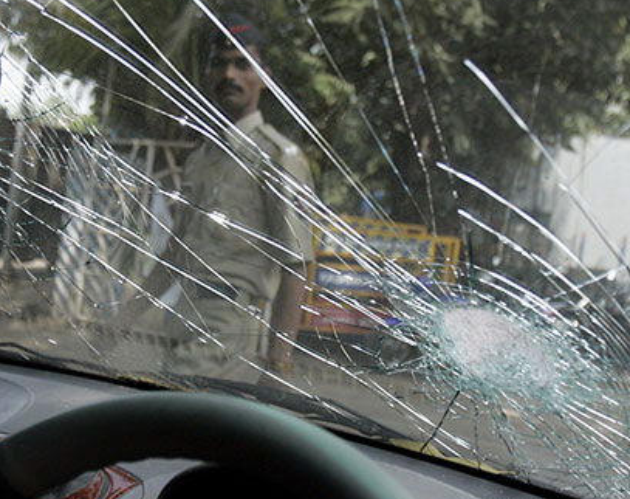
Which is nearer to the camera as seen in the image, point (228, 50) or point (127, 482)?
point (127, 482)

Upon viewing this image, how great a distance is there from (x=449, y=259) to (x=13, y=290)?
1421 mm

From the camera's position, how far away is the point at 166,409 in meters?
1.22

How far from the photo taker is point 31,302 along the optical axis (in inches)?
107

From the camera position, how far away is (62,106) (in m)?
2.57

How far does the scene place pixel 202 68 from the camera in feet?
8.00

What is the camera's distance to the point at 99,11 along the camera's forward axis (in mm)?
2475

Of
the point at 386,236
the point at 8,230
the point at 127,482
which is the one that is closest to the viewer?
the point at 127,482

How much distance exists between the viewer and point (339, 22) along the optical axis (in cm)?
233

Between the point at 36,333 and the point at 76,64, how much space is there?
2.85 feet

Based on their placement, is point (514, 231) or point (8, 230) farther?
point (8, 230)

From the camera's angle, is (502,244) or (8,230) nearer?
(502,244)

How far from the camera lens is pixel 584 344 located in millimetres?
2147

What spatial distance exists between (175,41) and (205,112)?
224 mm

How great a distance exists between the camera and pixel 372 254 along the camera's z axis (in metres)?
2.30

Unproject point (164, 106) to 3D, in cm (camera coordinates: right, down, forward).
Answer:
(-44, -42, 249)

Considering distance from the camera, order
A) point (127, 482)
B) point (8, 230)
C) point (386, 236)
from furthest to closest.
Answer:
point (8, 230)
point (386, 236)
point (127, 482)

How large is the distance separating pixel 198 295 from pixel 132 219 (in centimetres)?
32

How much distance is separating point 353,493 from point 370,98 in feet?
4.61

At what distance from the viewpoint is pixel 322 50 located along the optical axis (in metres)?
2.37

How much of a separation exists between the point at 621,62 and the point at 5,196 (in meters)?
1.83

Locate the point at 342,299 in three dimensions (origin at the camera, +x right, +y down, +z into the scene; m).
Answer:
(0.07, 0.13, 2.32)

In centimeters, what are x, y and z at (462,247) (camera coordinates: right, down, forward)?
(37, -1, 223)
